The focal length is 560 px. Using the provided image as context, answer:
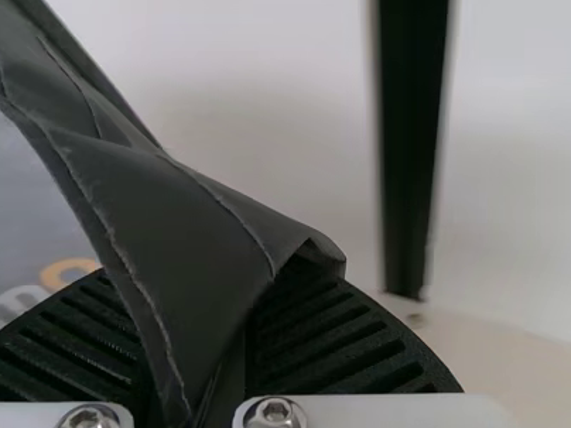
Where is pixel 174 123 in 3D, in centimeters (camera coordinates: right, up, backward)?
(-8.9, 7.2, -43.9)

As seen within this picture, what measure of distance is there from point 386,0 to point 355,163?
0.135 meters

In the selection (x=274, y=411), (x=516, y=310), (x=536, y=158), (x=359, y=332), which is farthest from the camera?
(x=516, y=310)

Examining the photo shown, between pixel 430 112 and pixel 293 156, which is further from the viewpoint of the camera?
pixel 293 156

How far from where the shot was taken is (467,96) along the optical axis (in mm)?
311

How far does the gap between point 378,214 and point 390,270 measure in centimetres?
7.8

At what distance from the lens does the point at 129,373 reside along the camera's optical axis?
0.078m

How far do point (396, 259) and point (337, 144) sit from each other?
5.19 inches

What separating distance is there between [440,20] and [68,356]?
25.3 centimetres

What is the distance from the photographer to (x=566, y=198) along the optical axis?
34.3 cm

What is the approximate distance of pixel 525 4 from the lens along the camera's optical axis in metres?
0.257

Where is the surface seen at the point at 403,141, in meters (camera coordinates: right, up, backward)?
(0.074, 0.045, -0.355)

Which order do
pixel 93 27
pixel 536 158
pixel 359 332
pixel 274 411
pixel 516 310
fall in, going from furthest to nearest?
pixel 516 310
pixel 93 27
pixel 536 158
pixel 359 332
pixel 274 411

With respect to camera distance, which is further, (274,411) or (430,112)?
(430,112)

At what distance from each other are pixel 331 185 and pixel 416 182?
68mm

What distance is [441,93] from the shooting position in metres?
0.314

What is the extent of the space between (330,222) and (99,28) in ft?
0.757

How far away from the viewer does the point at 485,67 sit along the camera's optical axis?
0.291m

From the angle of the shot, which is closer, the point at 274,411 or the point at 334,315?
the point at 274,411

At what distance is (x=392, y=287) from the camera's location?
506mm

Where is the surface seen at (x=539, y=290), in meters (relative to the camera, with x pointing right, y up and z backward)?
(0.190, -0.058, -0.427)

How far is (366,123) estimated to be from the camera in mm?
358

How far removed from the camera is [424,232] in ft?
1.386
